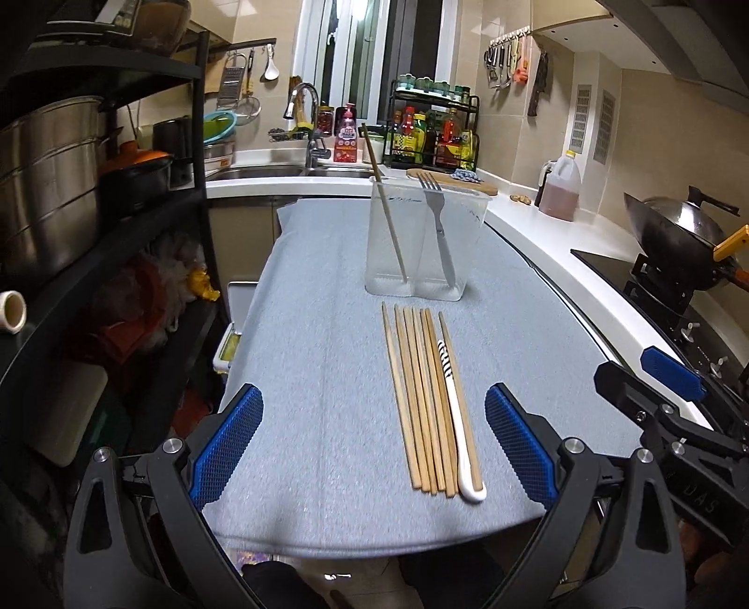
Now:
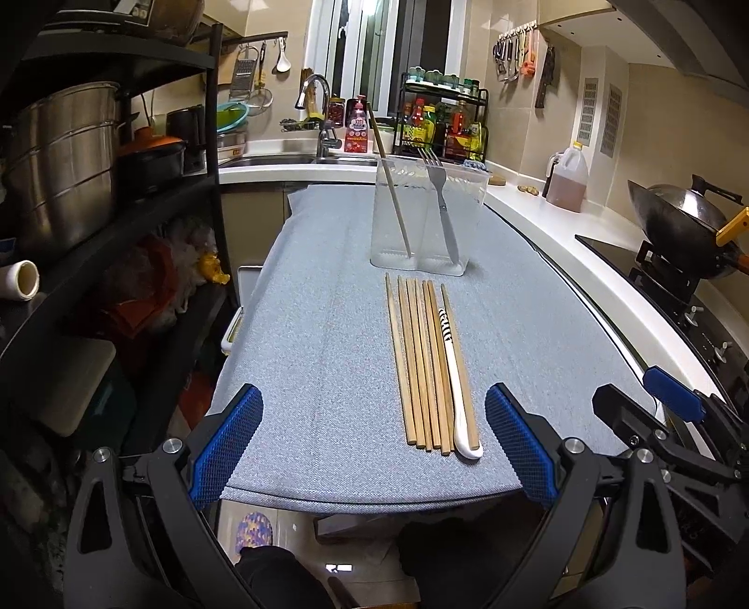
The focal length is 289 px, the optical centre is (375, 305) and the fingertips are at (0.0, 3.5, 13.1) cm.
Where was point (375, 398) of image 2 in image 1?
[378, 443]
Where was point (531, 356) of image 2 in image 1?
[530, 386]
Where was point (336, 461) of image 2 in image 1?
[343, 511]
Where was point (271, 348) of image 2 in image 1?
[269, 391]
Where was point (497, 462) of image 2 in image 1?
[498, 498]
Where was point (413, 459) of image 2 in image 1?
[419, 504]
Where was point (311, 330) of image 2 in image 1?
[309, 370]
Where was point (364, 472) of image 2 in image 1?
[372, 520]
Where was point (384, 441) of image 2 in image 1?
[390, 488]
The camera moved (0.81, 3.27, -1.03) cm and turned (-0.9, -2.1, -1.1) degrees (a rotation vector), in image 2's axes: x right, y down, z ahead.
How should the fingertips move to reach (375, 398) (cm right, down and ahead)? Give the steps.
In image 1: (378, 443)
Lens distortion: too large to triangulate
Estimated depth ≈ 22.7 cm
Right of the camera ≈ 0.0 cm
Down from the camera ≈ 7.6 cm
Offset = (right, down, depth) - fingertips = (0.0, 7.6, 22.7) - (0.0, 3.5, 13.1) = (0.0, 4.1, 9.6) cm
If I closed now, would that point be between the fingertips? no
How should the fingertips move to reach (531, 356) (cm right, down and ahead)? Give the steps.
In image 1: (530, 386)
Lens distortion: too large to triangulate
Estimated depth ≈ 28.0 cm
Right of the camera ≈ 17.1 cm
Down from the camera ≈ 5.7 cm
Offset = (right, down, depth) - fingertips = (17.1, 5.7, 28.0) - (0.0, 3.5, 13.1) = (17.1, 2.2, 14.9) cm
If I closed now, would that point be between the fingertips? no
